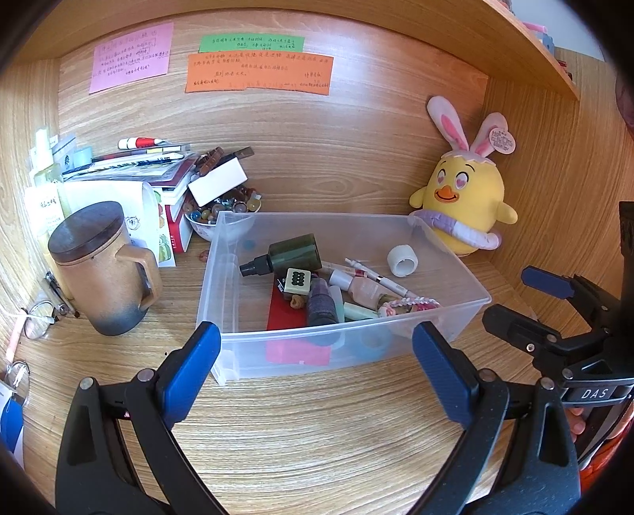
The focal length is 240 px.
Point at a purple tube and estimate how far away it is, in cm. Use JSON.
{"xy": [322, 307], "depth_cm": 19.0}
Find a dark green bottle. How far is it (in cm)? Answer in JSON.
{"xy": [291, 254], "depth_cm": 26.0}
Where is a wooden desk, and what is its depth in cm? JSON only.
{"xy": [317, 436], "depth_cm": 15.3}
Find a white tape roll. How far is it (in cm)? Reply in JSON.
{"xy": [403, 260], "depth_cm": 30.1}
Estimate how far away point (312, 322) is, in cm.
17.7
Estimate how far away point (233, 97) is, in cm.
27.7
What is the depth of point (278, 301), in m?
0.24
